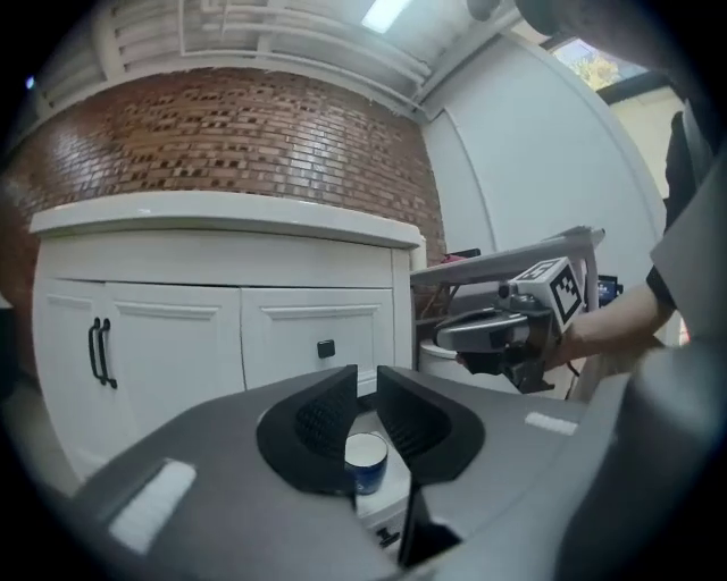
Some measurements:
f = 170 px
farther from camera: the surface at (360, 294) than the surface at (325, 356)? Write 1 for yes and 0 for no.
1
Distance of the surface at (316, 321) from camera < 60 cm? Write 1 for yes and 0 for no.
1
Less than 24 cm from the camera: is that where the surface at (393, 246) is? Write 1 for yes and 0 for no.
0
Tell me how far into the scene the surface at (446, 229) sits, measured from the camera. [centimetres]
Approx. 147.9 cm.
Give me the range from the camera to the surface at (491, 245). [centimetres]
Approx. 116.4 cm.
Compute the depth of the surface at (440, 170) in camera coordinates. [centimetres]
Approx. 149.5 cm.
